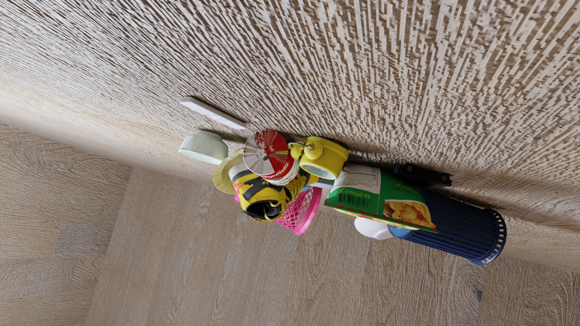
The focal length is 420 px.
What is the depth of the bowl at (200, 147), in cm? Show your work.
Opposite edges: (183, 141), (228, 155)
Actual span across the view ≈ 10.9 cm
Span in pixels = √((228 − 183)² + (155 − 141)²) = 47 px
Distance = focal length × actual span / span in pixels = 420 × 10.9 / 47 = 97.4 cm
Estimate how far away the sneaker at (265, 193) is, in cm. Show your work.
Opposite edges: (229, 170), (319, 179)
Actual span across the view ≈ 20.1 cm
Span in pixels = √((319 − 229)² + (179 − 170)²) = 90 px
Distance = focal length × actual span / span in pixels = 420 × 20.1 / 90 = 93.8 cm
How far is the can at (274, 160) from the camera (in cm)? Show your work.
Opposite edges: (243, 160), (298, 160)
Actual span across the view ≈ 10.8 cm
Span in pixels = 298 − 243 = 55 px
Distance = focal length × actual span / span in pixels = 420 × 10.8 / 55 = 82.5 cm
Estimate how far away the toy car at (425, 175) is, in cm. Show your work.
Opposite edges: (391, 169), (451, 185)
Actual span across the view ≈ 11.5 cm
Span in pixels = √((451 − 391)² + (185 − 169)²) = 62 px
Distance = focal length × actual span / span in pixels = 420 × 11.5 / 62 = 77.9 cm
